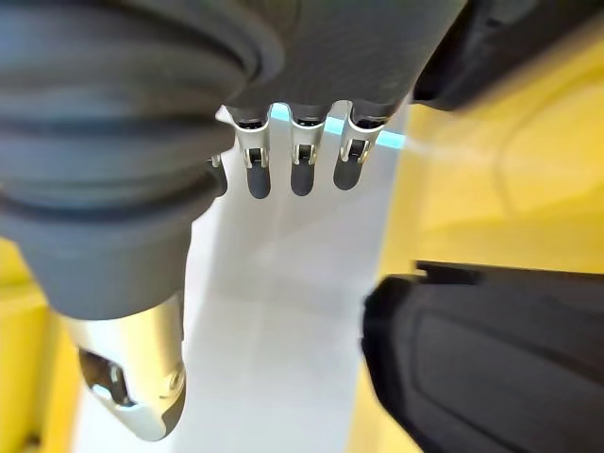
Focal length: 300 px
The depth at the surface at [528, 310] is 16.5 cm.
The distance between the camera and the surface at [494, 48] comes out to 24.0 cm.
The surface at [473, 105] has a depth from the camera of 31.0 cm.
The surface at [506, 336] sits 16.9 cm from the camera.
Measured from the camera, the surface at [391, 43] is 7.3 cm away.
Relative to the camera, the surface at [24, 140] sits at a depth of 5.0 cm.
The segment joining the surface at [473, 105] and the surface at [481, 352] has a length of 25.8 cm.
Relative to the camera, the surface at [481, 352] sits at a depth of 17.5 cm.
